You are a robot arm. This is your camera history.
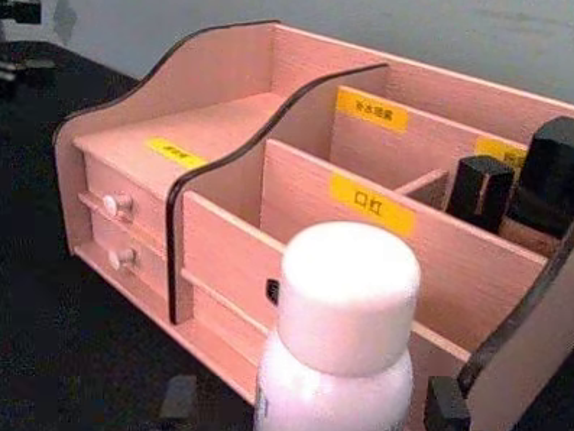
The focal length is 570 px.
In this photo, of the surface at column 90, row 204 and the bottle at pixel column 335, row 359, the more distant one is the surface at column 90, row 204.
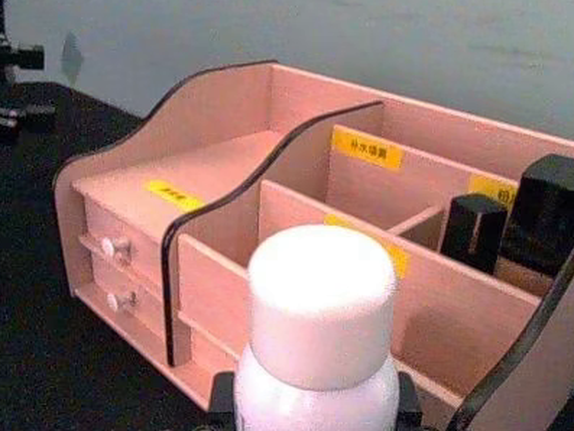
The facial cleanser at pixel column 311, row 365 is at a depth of 4.8 in.
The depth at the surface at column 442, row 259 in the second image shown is 9.8 in.
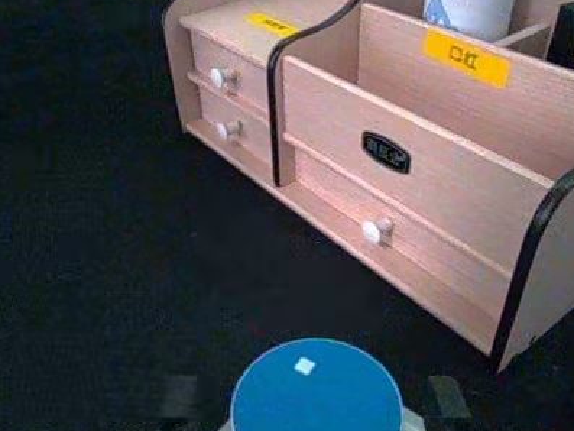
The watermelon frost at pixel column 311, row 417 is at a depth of 6.8 in.
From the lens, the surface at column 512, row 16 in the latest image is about 12.3 in away.
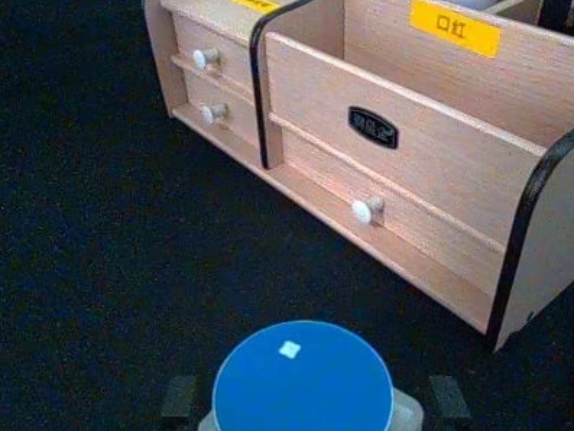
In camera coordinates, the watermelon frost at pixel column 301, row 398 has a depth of 6.5 in.
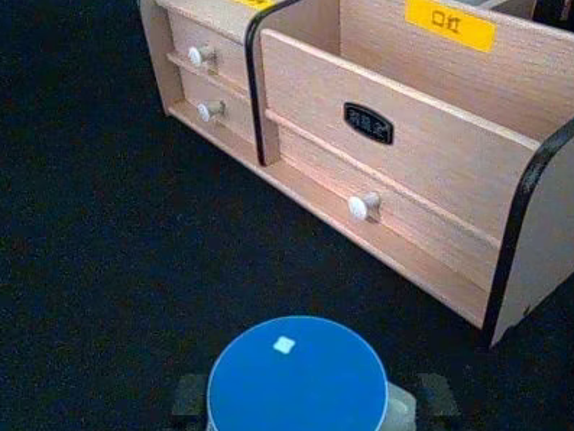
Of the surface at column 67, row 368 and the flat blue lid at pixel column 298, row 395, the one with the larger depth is the surface at column 67, row 368.
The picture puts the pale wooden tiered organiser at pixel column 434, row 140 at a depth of 9.0 in.
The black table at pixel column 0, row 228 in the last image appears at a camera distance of 12.8 in.
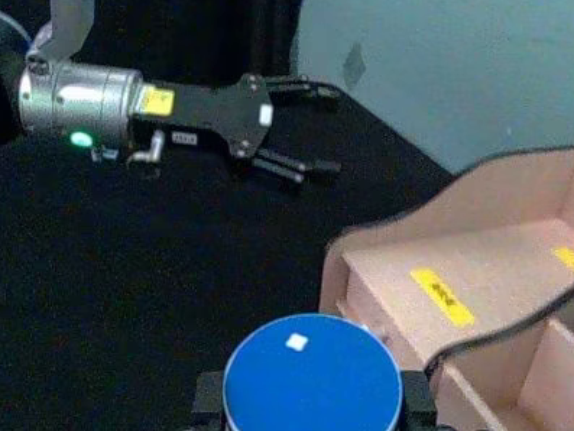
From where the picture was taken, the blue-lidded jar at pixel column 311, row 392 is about 5.8 in away.
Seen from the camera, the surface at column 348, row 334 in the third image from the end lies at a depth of 7.2 in.
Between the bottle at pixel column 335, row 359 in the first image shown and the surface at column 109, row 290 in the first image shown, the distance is 9.8 in.
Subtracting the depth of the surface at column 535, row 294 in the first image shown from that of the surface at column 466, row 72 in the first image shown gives 9.0 in.
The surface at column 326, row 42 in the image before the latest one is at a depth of 12.7 in.
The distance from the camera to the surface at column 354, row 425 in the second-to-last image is 6.2 in.
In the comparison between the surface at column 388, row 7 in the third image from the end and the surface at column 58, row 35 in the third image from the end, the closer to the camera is the surface at column 388, row 7 in the third image from the end.
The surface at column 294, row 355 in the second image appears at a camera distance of 4.8 in.
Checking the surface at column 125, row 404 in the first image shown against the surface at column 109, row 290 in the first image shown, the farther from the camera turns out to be the surface at column 109, row 290 in the first image shown.
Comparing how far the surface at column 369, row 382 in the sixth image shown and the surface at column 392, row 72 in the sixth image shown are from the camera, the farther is the surface at column 392, row 72 in the sixth image shown.
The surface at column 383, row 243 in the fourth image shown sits 11.2 in from the camera.
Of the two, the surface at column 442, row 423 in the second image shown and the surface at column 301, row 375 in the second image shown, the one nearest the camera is the surface at column 301, row 375 in the second image shown.
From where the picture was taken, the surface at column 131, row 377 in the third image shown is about 10.0 in away.
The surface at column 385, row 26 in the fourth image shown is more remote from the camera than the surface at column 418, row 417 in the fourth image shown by 4.6 in.
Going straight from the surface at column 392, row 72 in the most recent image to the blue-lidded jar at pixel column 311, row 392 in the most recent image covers 26.5 in.
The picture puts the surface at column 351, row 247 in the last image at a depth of 14.0 in.
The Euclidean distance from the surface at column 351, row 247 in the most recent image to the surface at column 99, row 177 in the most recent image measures 13.7 in.
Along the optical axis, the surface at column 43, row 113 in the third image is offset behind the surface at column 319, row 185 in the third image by 4.7 in.
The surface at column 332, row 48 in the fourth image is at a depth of 12.8 in.
